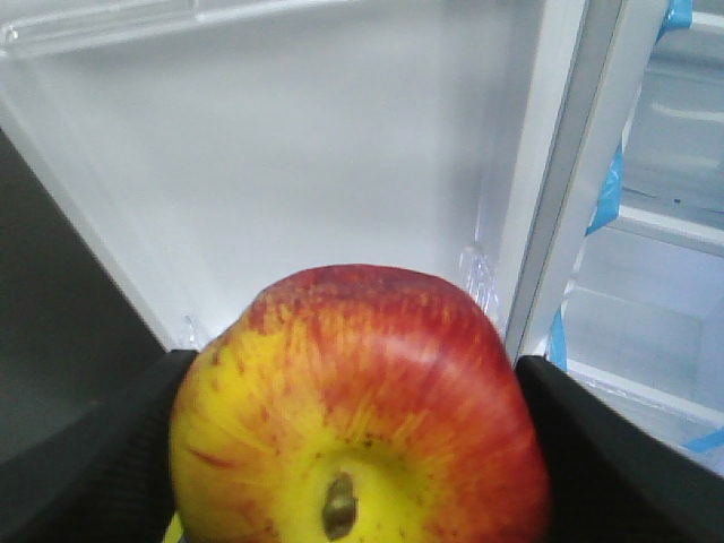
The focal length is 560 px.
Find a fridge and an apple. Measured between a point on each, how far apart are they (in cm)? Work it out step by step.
Fridge: pixel (522, 152), depth ~ 28.9 cm
Apple: pixel (355, 412), depth ~ 8.3 cm
Gap in the image plane ~ 11.1 cm
Depth gap = 28.9 - 8.3 = 20.6 cm
Distance = sqrt(gap in the image plane**2 + depth gap**2) = sqrt(11.1**2 + 20.6**2) = 23.4 cm
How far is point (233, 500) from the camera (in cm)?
8.2
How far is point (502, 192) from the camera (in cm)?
32.2
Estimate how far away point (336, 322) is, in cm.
8.8
